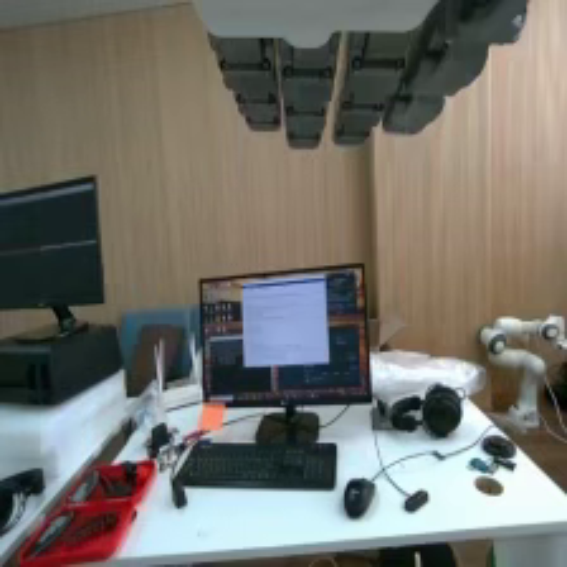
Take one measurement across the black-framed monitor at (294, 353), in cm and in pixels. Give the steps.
Physical span: about 52.5 cm
Opposite edges: (204, 358), (368, 350)
Apparent span = sqrt((368 - 204)^2 + (358 - 350)^2) = 164 px
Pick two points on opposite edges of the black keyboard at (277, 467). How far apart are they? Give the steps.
Physical span: about 42.9 cm
Opposite edges: (183, 467), (335, 467)
Apparent span = 335 - 183 = 152 px
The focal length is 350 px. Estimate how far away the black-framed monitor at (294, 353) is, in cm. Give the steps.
Depth = focal length * physical span / apparent span = 350 * 52.5 / 164 = 112.0 cm
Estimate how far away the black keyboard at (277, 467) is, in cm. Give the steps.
Depth = focal length * physical span / apparent span = 350 * 42.9 / 152 = 98.8 cm
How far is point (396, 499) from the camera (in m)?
0.810
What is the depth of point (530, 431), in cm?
241.2
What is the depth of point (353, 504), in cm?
77.8
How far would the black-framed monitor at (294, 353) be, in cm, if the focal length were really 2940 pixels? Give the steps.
Depth = focal length * physical span / apparent span = 2940 * 52.5 / 164 = 941.2 cm
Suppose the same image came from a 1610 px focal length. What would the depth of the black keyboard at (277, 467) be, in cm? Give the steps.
Depth = focal length * physical span / apparent span = 1610 * 42.9 / 152 = 454.4 cm
